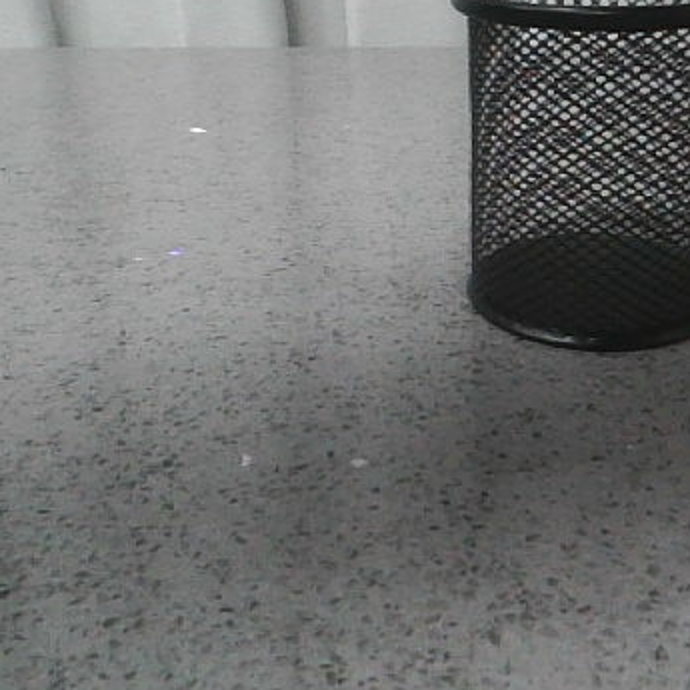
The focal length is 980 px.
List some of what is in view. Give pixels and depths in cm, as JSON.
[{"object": "black mesh pen bucket", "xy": [607, 109], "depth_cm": 25.3}]
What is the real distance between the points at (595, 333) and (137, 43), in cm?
54.2
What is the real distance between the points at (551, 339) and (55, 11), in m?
0.561
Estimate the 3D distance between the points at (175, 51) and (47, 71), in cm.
8.7
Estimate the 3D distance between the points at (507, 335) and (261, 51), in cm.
44.8
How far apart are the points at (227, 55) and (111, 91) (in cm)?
11.0
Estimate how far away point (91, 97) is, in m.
0.726
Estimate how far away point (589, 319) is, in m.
0.277
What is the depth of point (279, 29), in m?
0.674
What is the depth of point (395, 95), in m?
0.686
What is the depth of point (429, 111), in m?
0.690
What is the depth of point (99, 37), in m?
0.707
